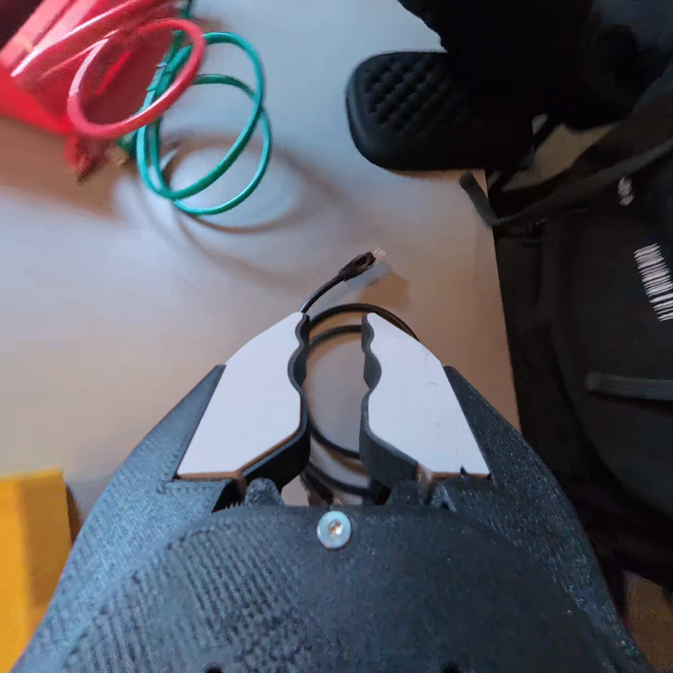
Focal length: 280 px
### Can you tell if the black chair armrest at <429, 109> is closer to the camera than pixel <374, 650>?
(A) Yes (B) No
(B) No

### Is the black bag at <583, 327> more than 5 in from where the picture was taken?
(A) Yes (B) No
(A) Yes

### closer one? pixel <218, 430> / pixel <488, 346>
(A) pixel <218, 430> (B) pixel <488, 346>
(A) pixel <218, 430>

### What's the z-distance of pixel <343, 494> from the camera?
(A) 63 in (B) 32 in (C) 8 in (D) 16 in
(C) 8 in

